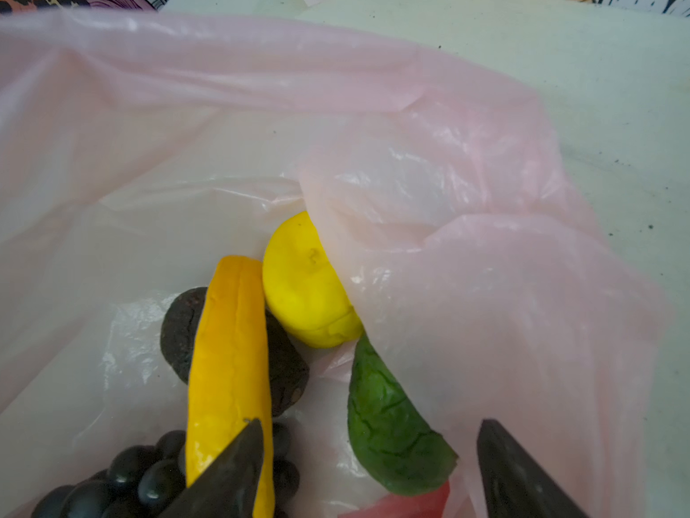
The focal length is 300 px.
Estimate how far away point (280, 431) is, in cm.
17.0
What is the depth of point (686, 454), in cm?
14.0
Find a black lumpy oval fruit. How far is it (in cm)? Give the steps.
Location: (87, 502)
Edges: (65, 499), (113, 499)
Apparent size = 113 - 65 = 48 px
True size: about 2.3 cm
Distance = focal length * true size / apparent size = 300 * 2.3 / 48 = 14.4 cm
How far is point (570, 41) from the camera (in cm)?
22.6
